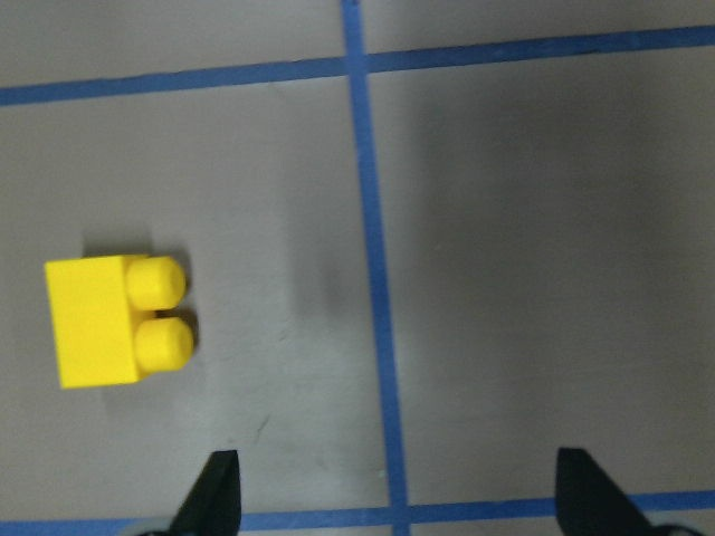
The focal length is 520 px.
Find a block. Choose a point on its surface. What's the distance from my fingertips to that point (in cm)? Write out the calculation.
Where the fingertips would meet: pixel (400, 455), depth: about 16.0 cm
Block: pixel (113, 341), depth: about 24.2 cm
Ahead = object depth - fingertip depth = 24.2 - 16.0 = 8.2 cm
Right of the fingertips: about -12.8 cm
Down from the fingertips: about -2.4 cm
Total distance = sqrt(ahead^2 + right^2 + down^2) = sqrt(8.2^2 + (-12.8)^2 + (-2.4)^2) = 15.4 cm
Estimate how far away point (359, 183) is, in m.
0.269
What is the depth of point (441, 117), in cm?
26.6
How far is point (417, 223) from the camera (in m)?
0.269
